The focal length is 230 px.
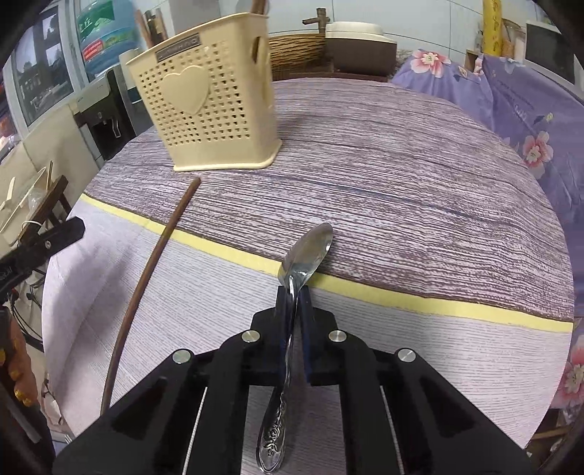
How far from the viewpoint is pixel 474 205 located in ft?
0.513

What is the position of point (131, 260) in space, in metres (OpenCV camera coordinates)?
(-0.145, 0.022, 0.162)

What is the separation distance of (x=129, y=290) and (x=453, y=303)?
0.769 feet

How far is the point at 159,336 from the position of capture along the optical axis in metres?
0.118

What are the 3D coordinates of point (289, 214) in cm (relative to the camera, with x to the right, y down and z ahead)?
(-0.3, -1.7, 17.4)

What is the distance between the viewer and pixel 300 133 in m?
0.263

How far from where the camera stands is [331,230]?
0.500ft

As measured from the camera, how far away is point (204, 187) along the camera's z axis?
0.694 ft

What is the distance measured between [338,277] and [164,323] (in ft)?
0.393

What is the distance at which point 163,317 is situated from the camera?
12.6cm

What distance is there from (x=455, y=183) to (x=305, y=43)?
2.385 ft

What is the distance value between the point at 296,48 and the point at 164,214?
2.415 feet

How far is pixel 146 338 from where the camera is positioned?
117mm

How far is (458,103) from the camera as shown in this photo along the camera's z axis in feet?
1.497

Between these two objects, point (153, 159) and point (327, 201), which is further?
point (153, 159)

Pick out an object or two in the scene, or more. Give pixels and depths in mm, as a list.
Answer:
- cream holder (215,106): 172 mm
- spoon (305,256): 130 mm
- brown chopstick (146,272): 150 mm

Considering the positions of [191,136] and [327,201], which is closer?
[327,201]
